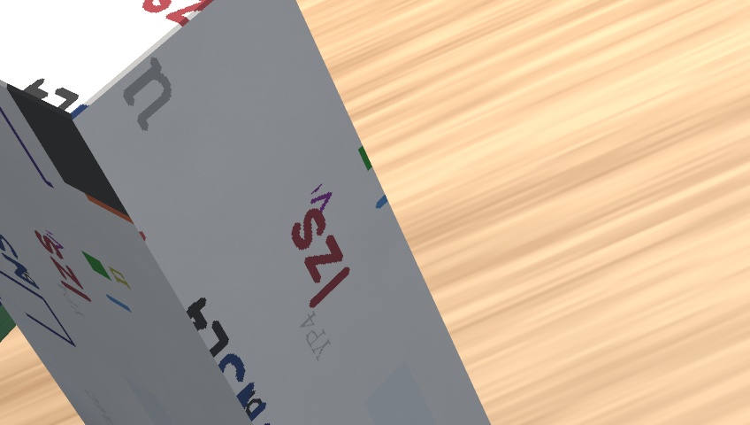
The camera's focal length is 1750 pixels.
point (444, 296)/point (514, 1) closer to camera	point (444, 296)
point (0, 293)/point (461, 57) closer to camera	point (0, 293)
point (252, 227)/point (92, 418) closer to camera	point (252, 227)
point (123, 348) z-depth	46.7 centimeters
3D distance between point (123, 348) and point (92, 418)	10.3 centimeters
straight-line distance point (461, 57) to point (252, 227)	28.5 centimeters
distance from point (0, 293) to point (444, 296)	14.6 centimeters
